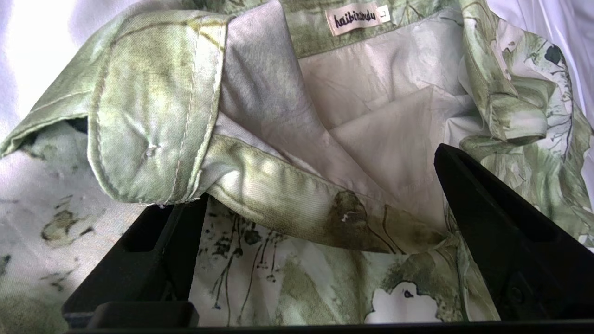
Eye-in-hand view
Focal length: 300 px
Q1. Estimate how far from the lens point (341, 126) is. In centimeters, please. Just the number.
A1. 17.1

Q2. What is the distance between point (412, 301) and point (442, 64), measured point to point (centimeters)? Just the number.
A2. 16.6

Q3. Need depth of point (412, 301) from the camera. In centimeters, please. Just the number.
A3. 18.2

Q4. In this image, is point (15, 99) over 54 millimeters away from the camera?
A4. yes

